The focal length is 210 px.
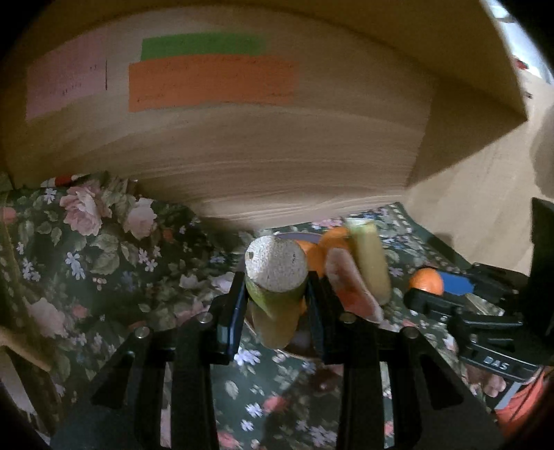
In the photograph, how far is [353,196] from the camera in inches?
15.50

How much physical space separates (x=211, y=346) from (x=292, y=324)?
67 mm

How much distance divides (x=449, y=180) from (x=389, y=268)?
22.5cm

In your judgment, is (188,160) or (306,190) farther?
(306,190)

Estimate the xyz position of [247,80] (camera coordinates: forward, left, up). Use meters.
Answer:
(0.208, 0.035, 0.168)

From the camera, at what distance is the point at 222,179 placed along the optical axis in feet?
0.928

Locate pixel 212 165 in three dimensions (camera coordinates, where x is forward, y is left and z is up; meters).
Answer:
(0.265, 0.085, 0.077)

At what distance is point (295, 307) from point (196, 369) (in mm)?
67

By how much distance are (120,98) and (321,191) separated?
335 millimetres

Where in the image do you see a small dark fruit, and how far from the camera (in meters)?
(322, 379), 0.174 meters

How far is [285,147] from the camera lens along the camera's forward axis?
0.285 meters

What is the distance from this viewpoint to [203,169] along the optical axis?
10.40 inches

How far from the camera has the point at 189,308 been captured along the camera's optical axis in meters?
0.216

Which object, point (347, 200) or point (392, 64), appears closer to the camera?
point (392, 64)

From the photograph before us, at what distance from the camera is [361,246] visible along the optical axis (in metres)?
0.222

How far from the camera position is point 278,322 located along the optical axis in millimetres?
112

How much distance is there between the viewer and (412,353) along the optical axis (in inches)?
1.98
